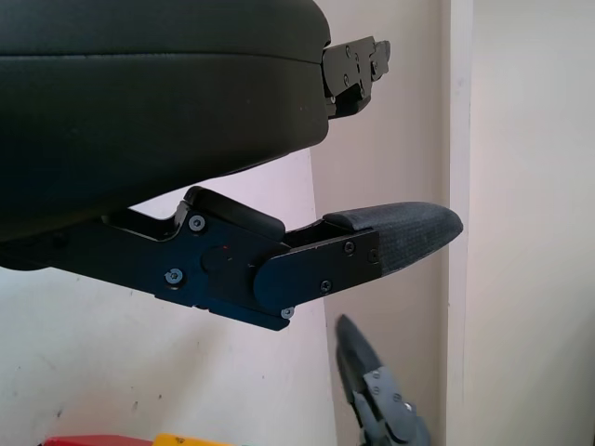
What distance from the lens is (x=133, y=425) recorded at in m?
0.243

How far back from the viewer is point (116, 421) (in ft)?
0.763

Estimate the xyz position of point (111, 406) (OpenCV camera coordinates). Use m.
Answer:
(-0.117, 0.118, 0.229)

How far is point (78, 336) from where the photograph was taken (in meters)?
0.212

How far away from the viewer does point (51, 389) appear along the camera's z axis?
197 mm

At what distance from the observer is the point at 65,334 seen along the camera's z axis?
20.6 centimetres

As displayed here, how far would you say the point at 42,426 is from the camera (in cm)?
19.3

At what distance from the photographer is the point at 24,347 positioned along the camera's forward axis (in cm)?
18.6

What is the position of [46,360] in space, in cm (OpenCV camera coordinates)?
(-13.5, 7.5, 19.5)

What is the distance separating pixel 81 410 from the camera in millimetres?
212

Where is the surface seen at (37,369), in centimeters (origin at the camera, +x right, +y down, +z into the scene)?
(-13.7, 7.9, 19.1)

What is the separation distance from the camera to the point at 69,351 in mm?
207
